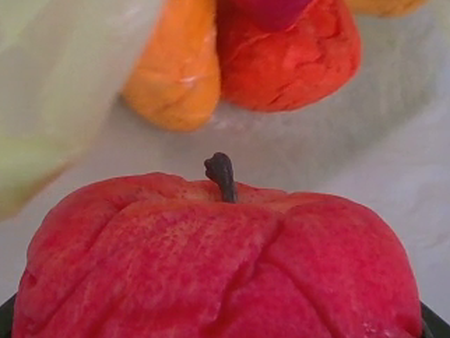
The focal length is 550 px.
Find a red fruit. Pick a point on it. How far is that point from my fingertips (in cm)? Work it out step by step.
Where the fingertips would meet: at (210, 305), depth ~ 9.6 cm
Red fruit: at (186, 317), depth ~ 6.5 cm
Forward = object depth - fingertip depth = 6.5 - 9.6 = -3.1 cm
Right of the fingertips ~ -0.3 cm
Down from the fingertips ~ -0.9 cm
Straight-line distance = sqrt(forward**2 + right**2 + down**2) = sqrt((-3.1)**2 + (-0.3)**2 + (-0.9)**2) = 3.2 cm
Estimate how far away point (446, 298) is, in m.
0.285
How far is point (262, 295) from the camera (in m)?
0.067
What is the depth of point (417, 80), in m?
0.311
